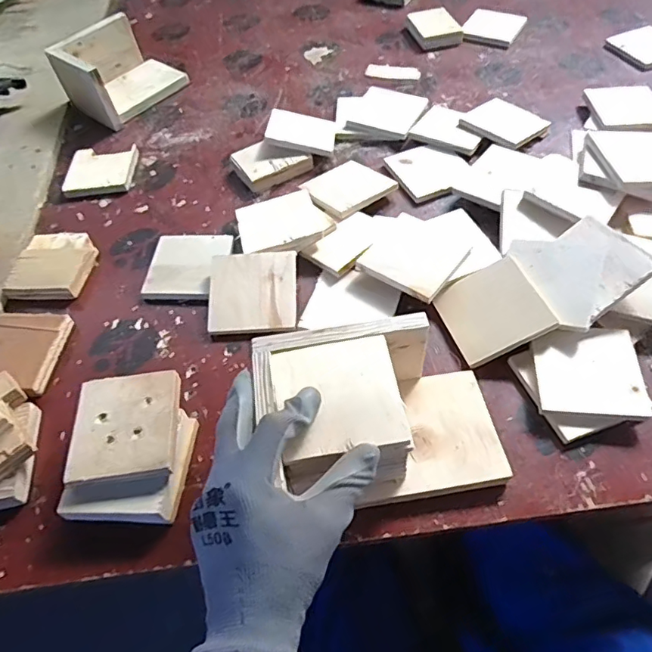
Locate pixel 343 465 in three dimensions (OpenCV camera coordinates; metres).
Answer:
(0.012, 0.093, 0.344)

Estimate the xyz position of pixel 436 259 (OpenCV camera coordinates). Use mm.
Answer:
(115, -69, 536)

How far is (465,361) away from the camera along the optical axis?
0.487m

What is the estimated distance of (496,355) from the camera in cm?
48.4

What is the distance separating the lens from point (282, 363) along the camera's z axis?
398 mm

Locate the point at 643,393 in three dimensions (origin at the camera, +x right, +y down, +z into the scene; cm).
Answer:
(27.4, 5.8, 44.2)

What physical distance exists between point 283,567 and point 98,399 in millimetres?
232

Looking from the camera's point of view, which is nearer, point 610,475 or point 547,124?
point 610,475

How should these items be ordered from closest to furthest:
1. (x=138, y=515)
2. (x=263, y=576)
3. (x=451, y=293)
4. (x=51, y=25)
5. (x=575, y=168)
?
(x=263, y=576) → (x=138, y=515) → (x=451, y=293) → (x=575, y=168) → (x=51, y=25)

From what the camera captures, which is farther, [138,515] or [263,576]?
[138,515]

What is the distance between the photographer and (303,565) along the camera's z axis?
0.305m

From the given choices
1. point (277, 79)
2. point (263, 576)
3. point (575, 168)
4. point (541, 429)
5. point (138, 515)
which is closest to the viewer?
point (263, 576)

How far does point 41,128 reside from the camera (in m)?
0.767

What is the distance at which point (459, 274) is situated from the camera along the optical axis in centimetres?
52.5

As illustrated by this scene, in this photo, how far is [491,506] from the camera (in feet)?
1.355

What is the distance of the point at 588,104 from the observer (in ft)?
2.342

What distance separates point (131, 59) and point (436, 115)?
0.500 metres

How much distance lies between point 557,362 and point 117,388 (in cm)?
39.3

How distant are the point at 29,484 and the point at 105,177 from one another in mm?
410

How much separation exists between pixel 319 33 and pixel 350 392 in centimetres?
75.5

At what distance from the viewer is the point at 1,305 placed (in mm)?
568

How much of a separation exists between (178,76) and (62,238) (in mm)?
365

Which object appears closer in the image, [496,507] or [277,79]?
[496,507]
